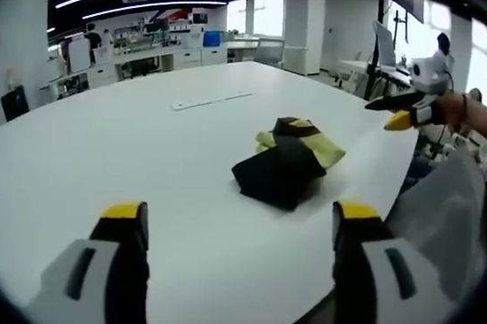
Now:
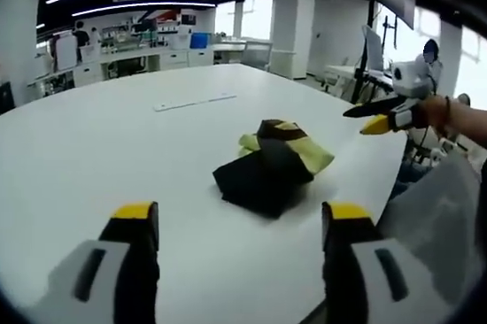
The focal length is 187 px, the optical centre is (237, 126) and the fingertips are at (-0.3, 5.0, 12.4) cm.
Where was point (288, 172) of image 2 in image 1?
[302, 168]
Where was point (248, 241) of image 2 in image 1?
[262, 234]
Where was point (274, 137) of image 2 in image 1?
[288, 134]
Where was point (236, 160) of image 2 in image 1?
[254, 156]
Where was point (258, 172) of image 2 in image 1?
[274, 167]
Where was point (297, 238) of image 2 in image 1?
[311, 230]
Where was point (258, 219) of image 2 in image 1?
[274, 211]
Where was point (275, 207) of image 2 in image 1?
[290, 200]
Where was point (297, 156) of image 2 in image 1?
[311, 152]
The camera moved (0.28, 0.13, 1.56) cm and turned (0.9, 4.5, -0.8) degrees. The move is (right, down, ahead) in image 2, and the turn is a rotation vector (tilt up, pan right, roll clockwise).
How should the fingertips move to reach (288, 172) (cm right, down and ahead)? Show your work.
In image 1: (302, 168)
Lens distortion: small
Without the rotation = (302, 168) rotated by (-0.9, -4.5, 0.8) degrees = (286, 171)
Shift in x = 286 - 288 = -2 px, too small to triangulate
Depth by eye ≈ 24.5 cm
Right of the camera ≈ 6.9 cm
Down from the camera ≈ 6.4 cm
Offset = (right, down, depth) - fingertips = (6.9, 6.4, 24.5) - (-0.3, 5.0, 12.4) = (7.2, 1.4, 12.1) cm
Between the fingers? no
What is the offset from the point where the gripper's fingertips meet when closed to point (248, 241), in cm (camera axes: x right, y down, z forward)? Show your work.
In image 1: (262, 234)
Lens distortion: too large to triangulate
Depth by eye ≈ 20.3 cm
Right of the camera ≈ 1.3 cm
Down from the camera ≈ 14.4 cm
Offset = (right, down, depth) - fingertips = (1.3, 14.4, 20.3) - (-0.3, 5.0, 12.4) = (1.6, 9.4, 7.9) cm
Between the fingers? no
